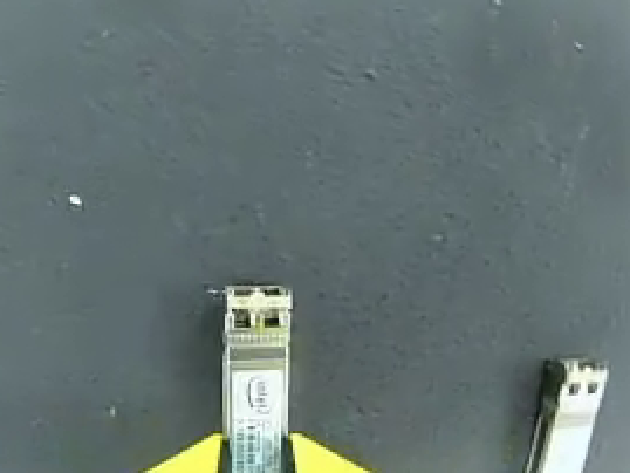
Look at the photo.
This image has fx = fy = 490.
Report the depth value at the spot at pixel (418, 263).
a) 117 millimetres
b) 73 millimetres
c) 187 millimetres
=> a
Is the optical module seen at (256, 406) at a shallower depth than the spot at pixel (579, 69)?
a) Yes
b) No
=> a
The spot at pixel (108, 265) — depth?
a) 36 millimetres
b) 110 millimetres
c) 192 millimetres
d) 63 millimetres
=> b
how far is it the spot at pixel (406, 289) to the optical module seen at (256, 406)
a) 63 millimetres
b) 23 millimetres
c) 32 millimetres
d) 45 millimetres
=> d
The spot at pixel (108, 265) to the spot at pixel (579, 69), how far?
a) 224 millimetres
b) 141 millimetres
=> b
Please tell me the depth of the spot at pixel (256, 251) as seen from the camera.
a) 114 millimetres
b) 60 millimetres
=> a
